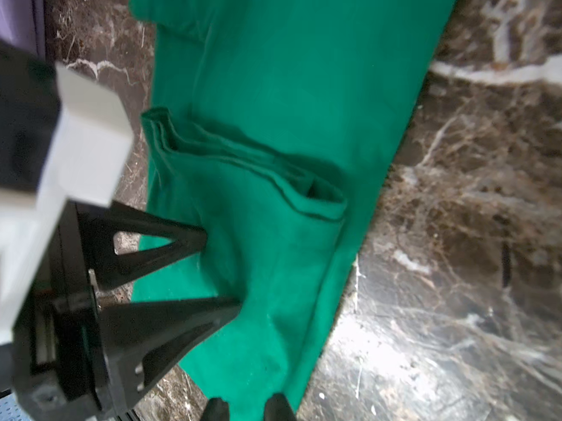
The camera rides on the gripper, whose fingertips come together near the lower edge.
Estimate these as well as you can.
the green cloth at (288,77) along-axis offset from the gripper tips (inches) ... 3.8
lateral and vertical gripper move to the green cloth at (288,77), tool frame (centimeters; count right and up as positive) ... (+1.9, +9.5)
